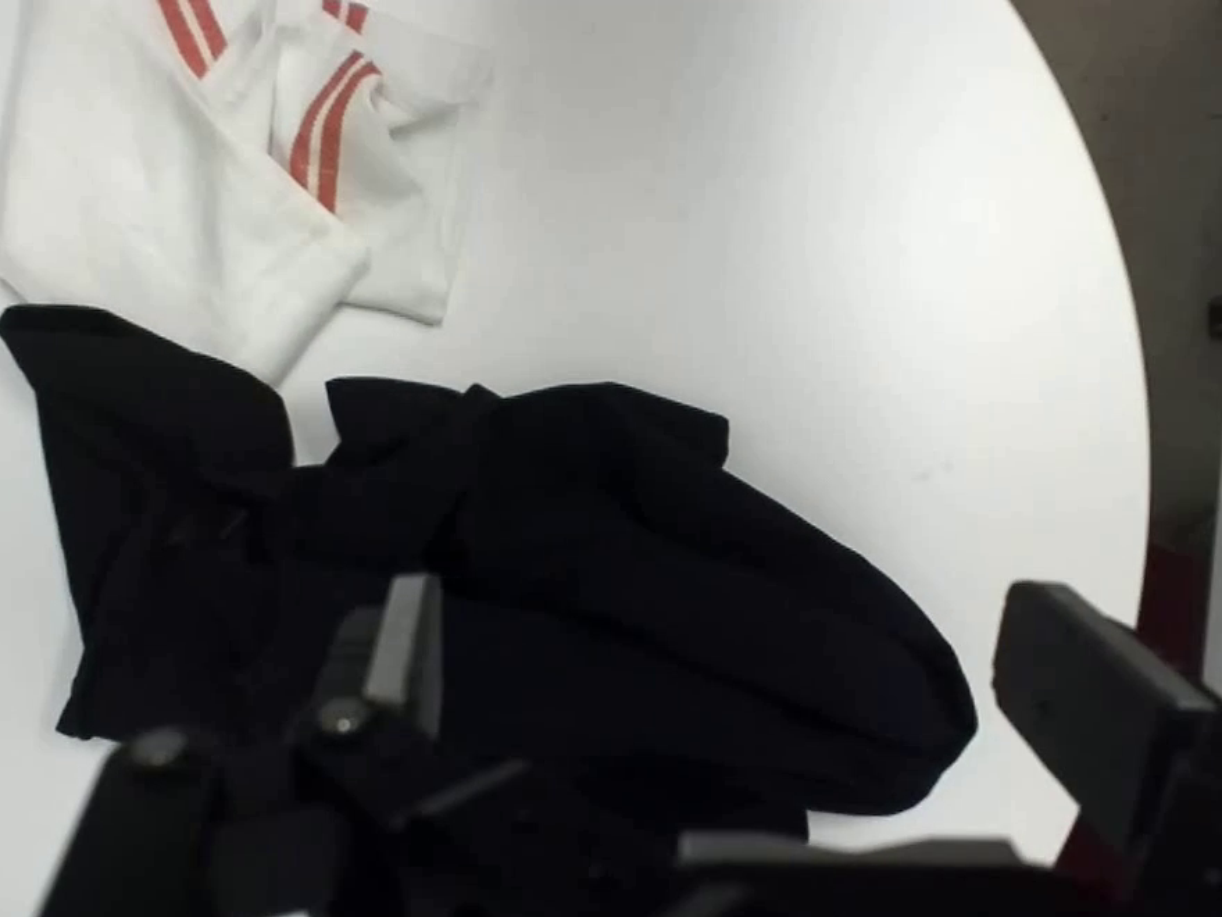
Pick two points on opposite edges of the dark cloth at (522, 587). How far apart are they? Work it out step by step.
Actual size ≈ 46.0 cm
Edges: (57, 515), (953, 655)
Size in the image = sqrt((953 - 57)^2 + (655 - 515)^2) = 907 px
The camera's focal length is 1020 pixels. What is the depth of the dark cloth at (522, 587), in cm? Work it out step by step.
Depth = focal length * actual size / size in the image = 1020 * 46.0 / 907 = 51.7 cm
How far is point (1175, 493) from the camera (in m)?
1.39
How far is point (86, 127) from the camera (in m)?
0.49
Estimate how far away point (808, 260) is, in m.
0.54
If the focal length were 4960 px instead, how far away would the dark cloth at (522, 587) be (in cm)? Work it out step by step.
Depth = focal length * actual size / size in the image = 4960 * 46.0 / 907 = 251.6 cm
